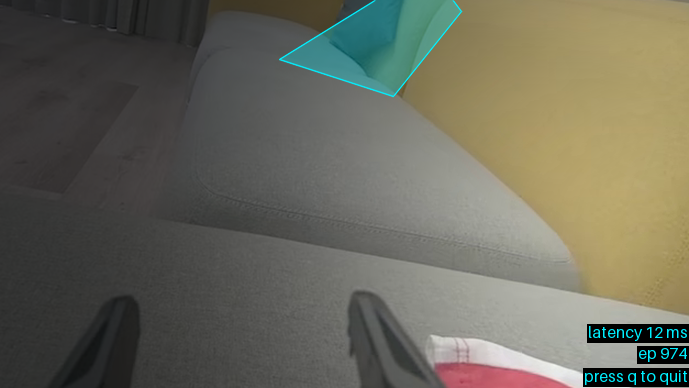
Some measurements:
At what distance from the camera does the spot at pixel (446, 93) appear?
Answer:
142.9 cm
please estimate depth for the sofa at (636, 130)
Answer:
81.4 cm
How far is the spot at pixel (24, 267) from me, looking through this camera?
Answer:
32.0 cm
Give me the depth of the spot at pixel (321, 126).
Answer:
89.0 cm
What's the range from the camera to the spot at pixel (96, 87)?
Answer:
209.4 cm
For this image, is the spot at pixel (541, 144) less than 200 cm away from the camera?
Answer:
Yes
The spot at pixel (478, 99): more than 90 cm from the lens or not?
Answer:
Yes
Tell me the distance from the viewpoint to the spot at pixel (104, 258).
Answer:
35.8 cm
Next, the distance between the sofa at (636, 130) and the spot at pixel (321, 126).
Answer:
43.3 cm
